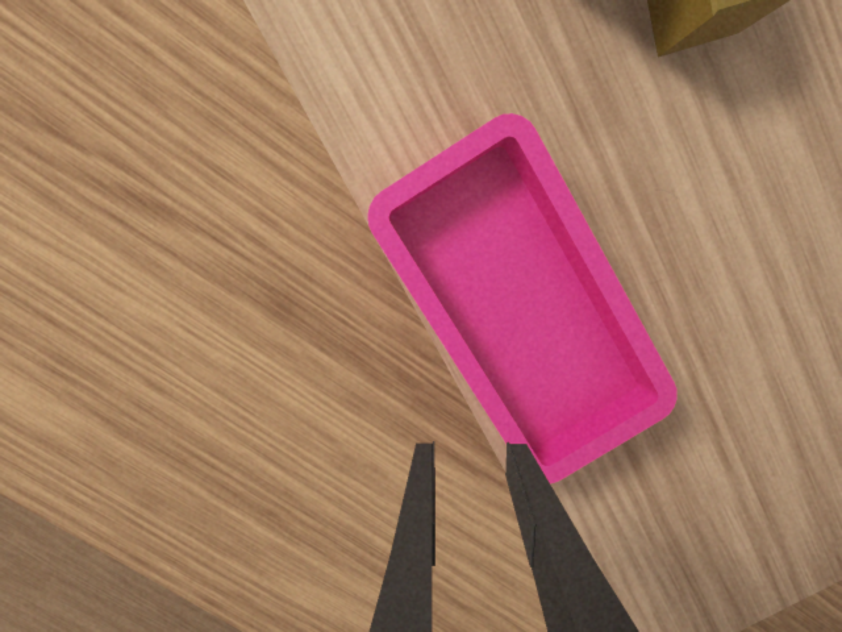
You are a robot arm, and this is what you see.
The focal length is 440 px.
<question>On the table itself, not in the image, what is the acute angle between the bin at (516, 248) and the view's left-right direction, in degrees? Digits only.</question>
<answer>58</answer>
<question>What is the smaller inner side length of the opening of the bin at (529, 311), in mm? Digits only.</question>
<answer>55</answer>
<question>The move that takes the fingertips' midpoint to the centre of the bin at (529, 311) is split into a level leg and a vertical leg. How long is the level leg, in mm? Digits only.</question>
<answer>45</answer>
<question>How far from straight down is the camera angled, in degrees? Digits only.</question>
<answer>9</answer>
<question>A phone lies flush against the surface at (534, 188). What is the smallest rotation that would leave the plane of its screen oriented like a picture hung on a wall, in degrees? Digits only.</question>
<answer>2</answer>
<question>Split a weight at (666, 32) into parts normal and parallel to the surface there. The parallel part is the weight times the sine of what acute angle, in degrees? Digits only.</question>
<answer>90</answer>
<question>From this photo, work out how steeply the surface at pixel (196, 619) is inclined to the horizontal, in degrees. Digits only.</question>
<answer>90</answer>
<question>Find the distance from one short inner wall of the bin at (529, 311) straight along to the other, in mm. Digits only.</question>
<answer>121</answer>
